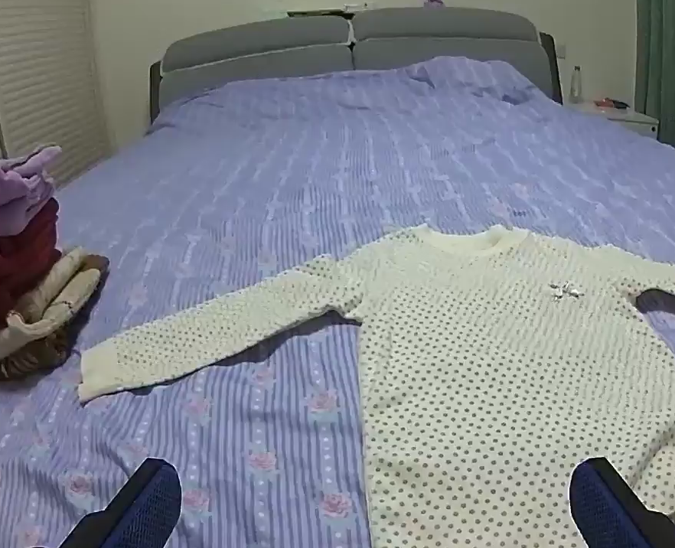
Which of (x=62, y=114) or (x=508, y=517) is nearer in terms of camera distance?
(x=508, y=517)

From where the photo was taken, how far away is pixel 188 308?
1.511ft

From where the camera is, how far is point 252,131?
1.23 metres

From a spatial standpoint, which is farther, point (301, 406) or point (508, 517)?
point (301, 406)

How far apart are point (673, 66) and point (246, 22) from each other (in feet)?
6.67

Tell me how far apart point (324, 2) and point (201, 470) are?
7.452ft

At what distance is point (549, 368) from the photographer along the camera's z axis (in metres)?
0.34

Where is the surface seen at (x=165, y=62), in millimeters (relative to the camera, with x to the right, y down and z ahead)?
(-819, -1014, 1970)

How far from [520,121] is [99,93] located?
212.2cm

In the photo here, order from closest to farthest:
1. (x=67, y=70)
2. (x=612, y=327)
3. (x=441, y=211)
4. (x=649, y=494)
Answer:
(x=649, y=494)
(x=612, y=327)
(x=441, y=211)
(x=67, y=70)

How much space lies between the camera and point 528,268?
1.515 feet

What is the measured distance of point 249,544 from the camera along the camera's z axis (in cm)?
26.2

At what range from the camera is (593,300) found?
1.348 ft

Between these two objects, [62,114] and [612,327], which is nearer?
[612,327]

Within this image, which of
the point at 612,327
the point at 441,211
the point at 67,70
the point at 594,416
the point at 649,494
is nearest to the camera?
the point at 649,494

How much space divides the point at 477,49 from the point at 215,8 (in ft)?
4.17

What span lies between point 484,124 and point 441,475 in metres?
0.94

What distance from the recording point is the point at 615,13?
189.8cm

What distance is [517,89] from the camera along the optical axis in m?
1.49

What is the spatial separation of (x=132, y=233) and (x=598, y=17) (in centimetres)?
245.7

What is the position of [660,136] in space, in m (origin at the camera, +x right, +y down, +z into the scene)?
(1.577, -0.741, 1.879)

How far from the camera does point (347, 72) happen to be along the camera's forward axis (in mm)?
1829

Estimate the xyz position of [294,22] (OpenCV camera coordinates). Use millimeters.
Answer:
(-215, -1157, 1938)
